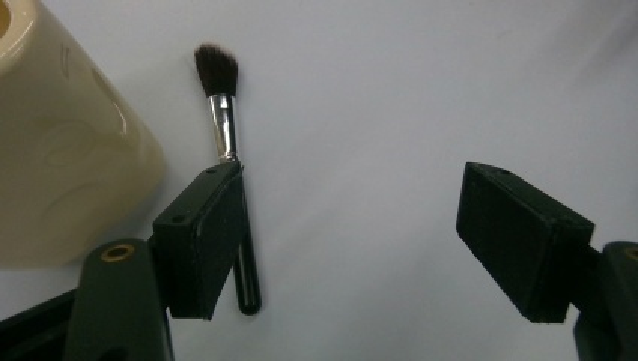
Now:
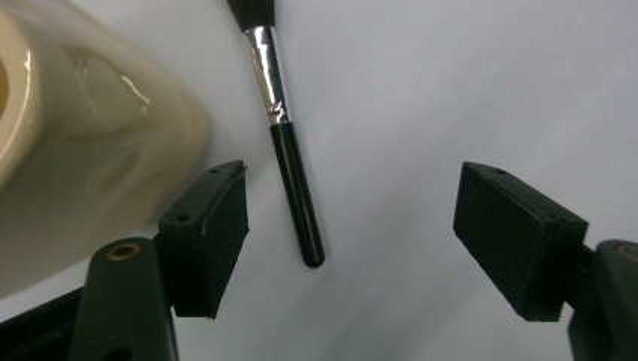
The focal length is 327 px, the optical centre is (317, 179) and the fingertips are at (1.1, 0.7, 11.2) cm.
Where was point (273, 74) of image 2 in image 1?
[230, 129]
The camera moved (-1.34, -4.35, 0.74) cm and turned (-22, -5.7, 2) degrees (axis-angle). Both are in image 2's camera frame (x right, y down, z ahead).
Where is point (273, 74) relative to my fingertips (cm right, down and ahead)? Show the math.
In image 1: (230, 129)
Lens distortion: small
Corrected for the turn = (230, 129) rotated by (22, 5.7, -2) degrees = (250, -9)
Shift in y = -9 − 74 = -83 px
Pixels from centre = -9 − 179 = -188 px
Depth = (focal length × move down − pixels from centre × move ahead) / shift = (327 × (-4.35) − (-188) × 0.74) / (-83) = (-1422.45 − (-139.12)) / (-83) = -1283.33 / (-83) = 15.5 cm
Right of the camera = (x − centre x) × depth / focal length = (273 − 317) × 15.5 / 327 = -2.1 cm
Down from the camera = (y − centre y) × depth / focal length = (74 − 179) × 15.5 / 327 = -5.0 cm
Offset = (right, down, depth) − fingertips = (-2.1, -5.0, 15.5) − (1.1, 0.7, 11.2) = (-3.2, -5.7, 4.3) cm
Between the fingers? no
